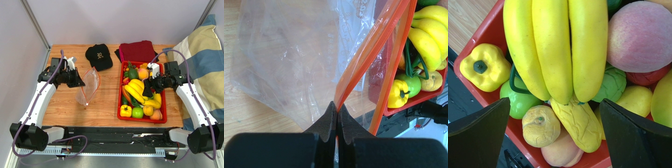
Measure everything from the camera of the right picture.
The camera's distance to the peach @ column 643, row 36 comes out to 15.0 centimeters.
Relative to the camera, the bananas @ column 554, row 41 sits at a depth of 15.9 centimeters.
The scene depth at the spot at pixel column 601, row 149 is 25.5 centimeters.
The camera's distance to the tray @ column 482, row 36 comes out to 25.5 centimeters.
